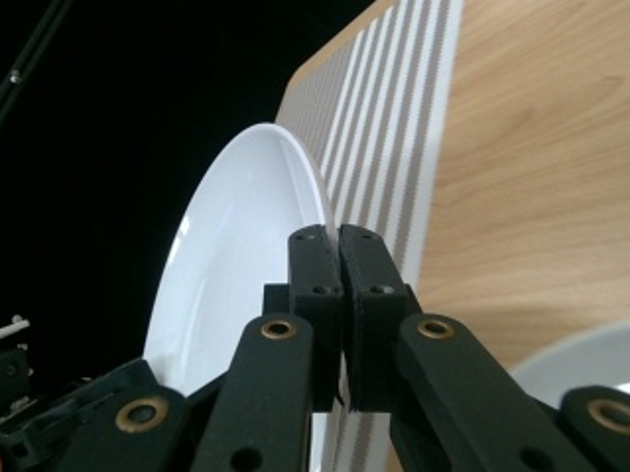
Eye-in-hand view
Give me the depth of pixel (416, 408). Tell me briefly.
Its depth is about 6.9 cm.

how far away is the plate seen at (225, 266) from the camera in this shot
Tell me briefly.
It's 23.3 cm away.

For this image, determine the depth of pixel (359, 392). Tell me briefly.
I'd say 7.8 cm.

From this vantage point, how far off is pixel (60, 410)? Tell me briefly.
22.8 cm from the camera.

What distance is there between pixel (252, 105) and pixel (575, 99)? Tell me briefly.
Looks like 110.5 cm.

Who is nearer to the camera, pixel (617, 231) or pixel (575, 99)? Tell me briefly.
Pixel (617, 231), it seems.

Depth of pixel (201, 205) from the viewer? Tell me briefly.
Around 24.4 cm.

